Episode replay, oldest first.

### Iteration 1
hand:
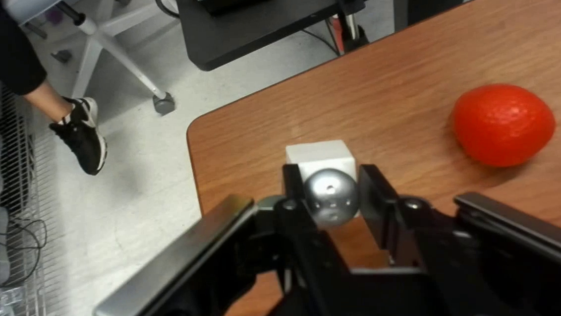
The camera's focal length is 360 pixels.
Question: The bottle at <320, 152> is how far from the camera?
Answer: About 0.182 m from the camera.

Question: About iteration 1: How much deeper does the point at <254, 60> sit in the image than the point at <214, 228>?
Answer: The point at <254, 60> sits 1.033 m further back.


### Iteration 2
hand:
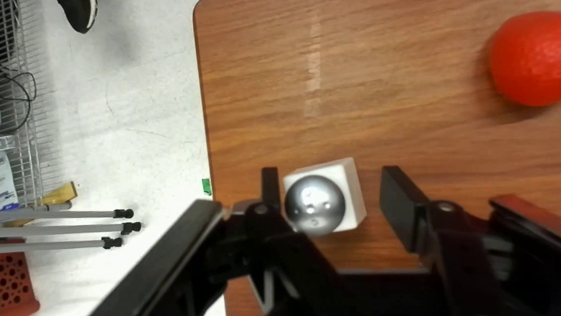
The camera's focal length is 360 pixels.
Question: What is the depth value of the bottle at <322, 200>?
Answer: The depth is 0.159 m.

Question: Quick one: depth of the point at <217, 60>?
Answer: Estimated at 0.244 m.

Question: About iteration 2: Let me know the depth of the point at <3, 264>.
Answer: That's 1.086 m.

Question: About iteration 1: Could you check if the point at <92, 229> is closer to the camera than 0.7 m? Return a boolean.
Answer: false

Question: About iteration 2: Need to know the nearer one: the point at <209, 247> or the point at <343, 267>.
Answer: I'd say the point at <209, 247>.

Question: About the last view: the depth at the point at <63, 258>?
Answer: It's roughly 1.140 m from the lens.

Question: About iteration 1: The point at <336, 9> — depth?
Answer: Roughly 0.331 m.

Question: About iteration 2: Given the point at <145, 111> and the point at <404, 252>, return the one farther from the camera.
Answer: That's the point at <145, 111>.

